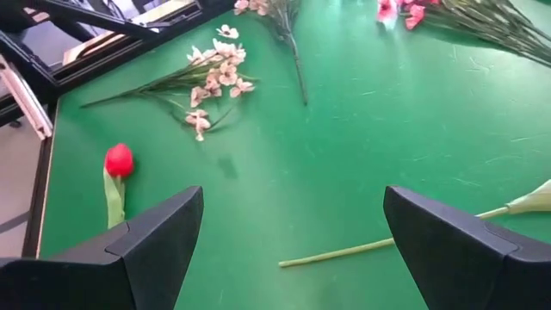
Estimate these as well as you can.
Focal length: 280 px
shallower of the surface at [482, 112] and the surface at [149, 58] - The surface at [482, 112]
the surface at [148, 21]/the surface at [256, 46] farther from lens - The surface at [148, 21]
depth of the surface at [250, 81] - 415 millimeters
